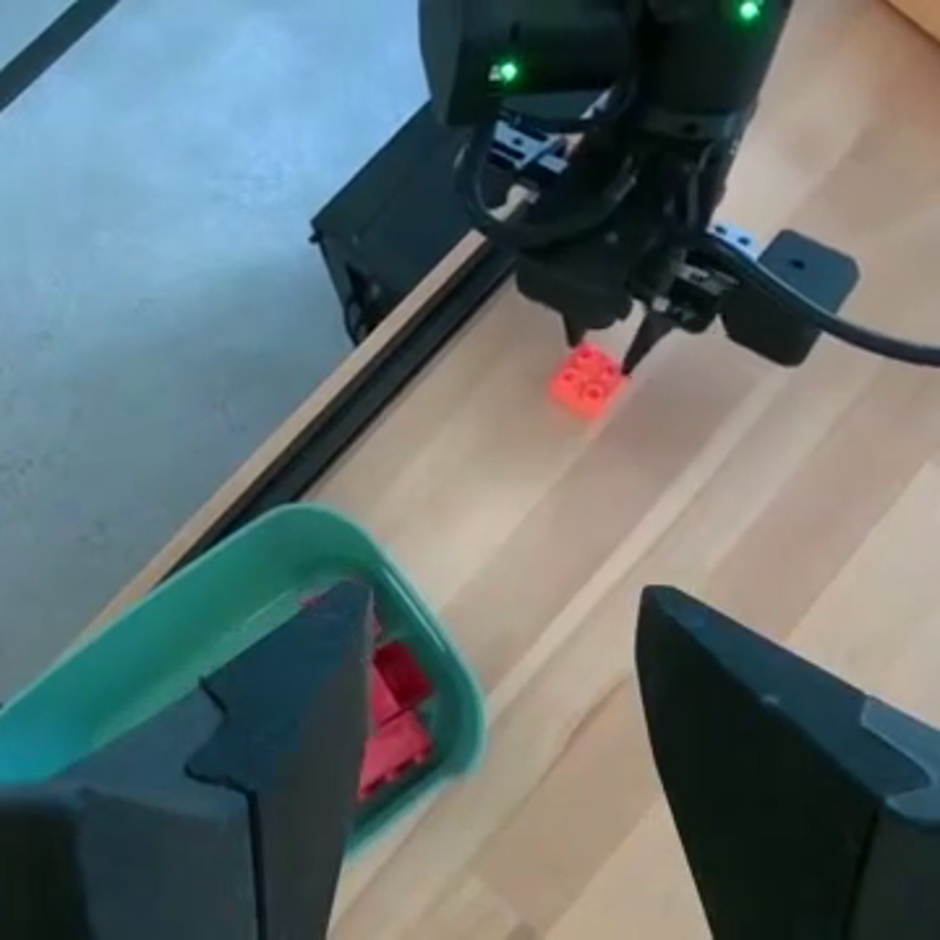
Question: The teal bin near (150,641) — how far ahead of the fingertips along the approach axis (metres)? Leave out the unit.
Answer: 0.260

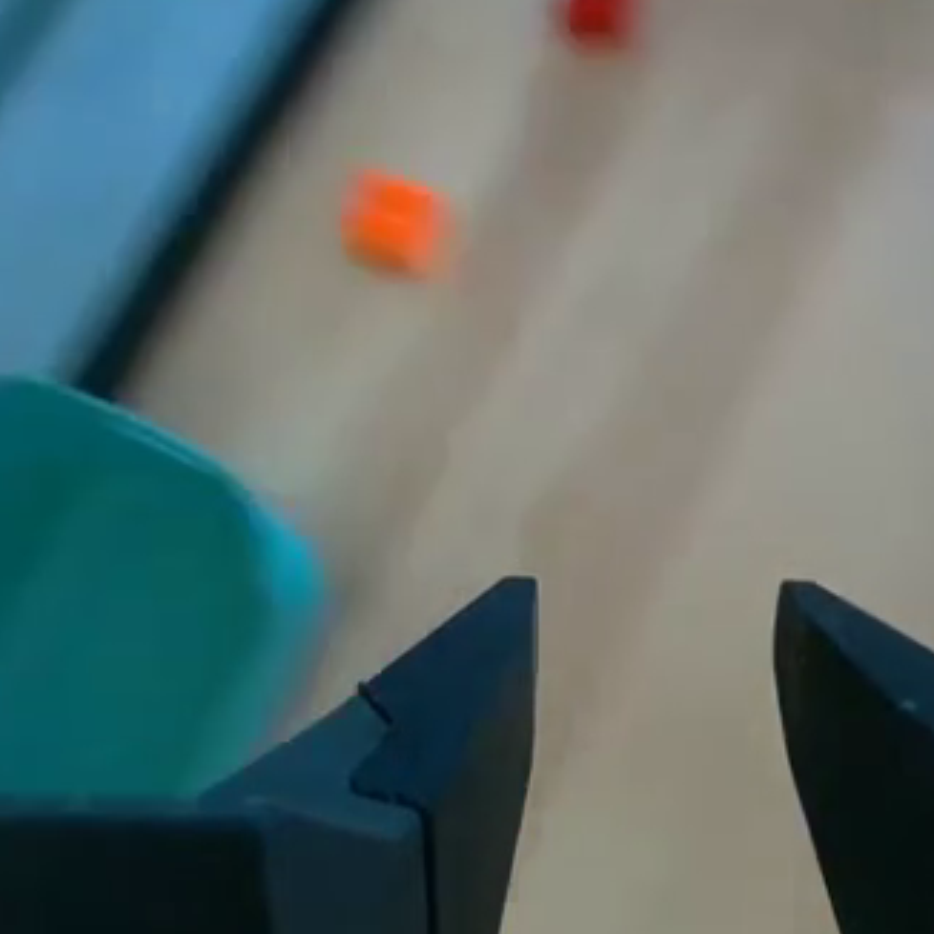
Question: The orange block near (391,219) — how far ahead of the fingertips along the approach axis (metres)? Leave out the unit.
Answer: 0.300

